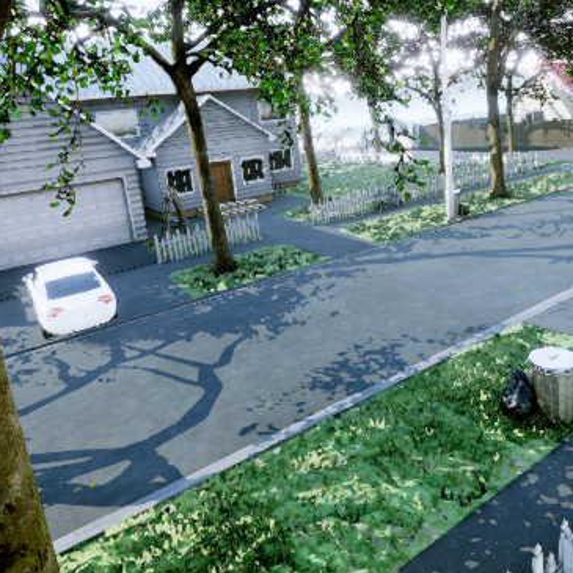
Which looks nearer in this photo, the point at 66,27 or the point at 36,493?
the point at 36,493

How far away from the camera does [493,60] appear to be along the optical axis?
65.5 ft

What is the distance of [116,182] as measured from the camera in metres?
18.5

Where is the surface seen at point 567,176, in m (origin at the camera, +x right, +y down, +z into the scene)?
(14.97, -5.90, 25.17)

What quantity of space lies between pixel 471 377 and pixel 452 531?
3407 millimetres

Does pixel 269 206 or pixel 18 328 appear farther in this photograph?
pixel 269 206

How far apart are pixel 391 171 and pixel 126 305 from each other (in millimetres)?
23859

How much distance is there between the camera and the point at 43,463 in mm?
8343

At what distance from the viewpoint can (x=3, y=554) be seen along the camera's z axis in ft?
14.6

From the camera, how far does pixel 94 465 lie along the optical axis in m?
8.12

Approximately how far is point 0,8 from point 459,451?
23.2 feet

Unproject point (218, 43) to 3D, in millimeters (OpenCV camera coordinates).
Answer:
(-1569, -5747, 11302)

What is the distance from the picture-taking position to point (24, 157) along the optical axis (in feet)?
54.9

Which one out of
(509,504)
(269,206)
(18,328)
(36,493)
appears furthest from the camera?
(269,206)

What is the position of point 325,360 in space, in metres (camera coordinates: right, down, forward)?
(0.81, 1.39, 10.18)

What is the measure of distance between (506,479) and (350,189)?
23112 mm

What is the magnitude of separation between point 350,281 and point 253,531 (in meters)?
8.78

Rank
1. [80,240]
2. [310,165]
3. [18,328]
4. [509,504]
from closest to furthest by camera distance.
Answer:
[509,504] < [18,328] < [80,240] < [310,165]

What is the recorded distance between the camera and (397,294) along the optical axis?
12.9m

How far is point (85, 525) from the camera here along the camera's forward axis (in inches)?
277

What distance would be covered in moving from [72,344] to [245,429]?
20.2 ft

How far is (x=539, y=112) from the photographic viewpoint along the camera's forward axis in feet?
138

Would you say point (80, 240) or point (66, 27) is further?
point (80, 240)
